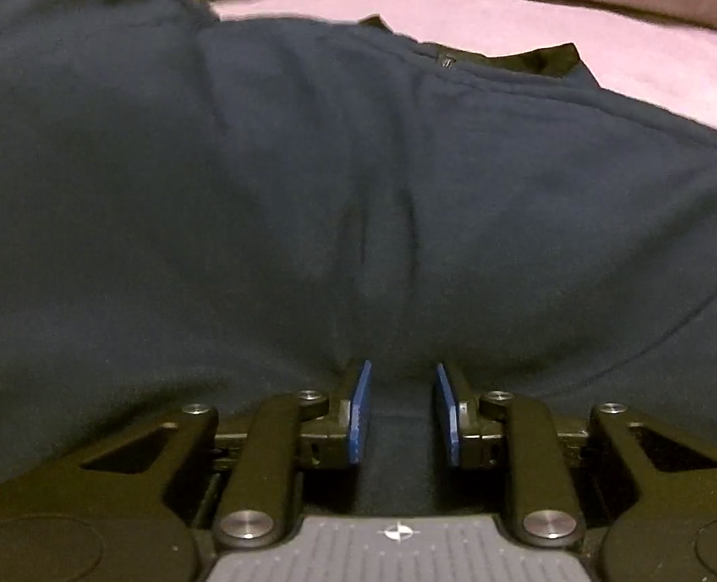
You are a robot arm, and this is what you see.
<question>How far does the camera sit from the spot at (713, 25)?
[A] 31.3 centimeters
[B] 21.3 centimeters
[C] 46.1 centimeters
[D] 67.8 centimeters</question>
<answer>[C]</answer>
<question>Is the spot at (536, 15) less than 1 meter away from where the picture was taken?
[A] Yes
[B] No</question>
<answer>[A]</answer>
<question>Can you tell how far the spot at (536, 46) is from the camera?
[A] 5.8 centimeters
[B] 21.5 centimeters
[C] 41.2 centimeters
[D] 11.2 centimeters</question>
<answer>[C]</answer>
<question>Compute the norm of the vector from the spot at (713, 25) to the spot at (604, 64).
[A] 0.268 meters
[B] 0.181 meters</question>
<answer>[A]</answer>
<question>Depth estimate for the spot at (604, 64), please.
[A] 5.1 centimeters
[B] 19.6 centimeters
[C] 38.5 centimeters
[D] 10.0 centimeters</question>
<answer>[C]</answer>
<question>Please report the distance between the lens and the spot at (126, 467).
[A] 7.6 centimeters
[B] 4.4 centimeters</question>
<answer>[A]</answer>
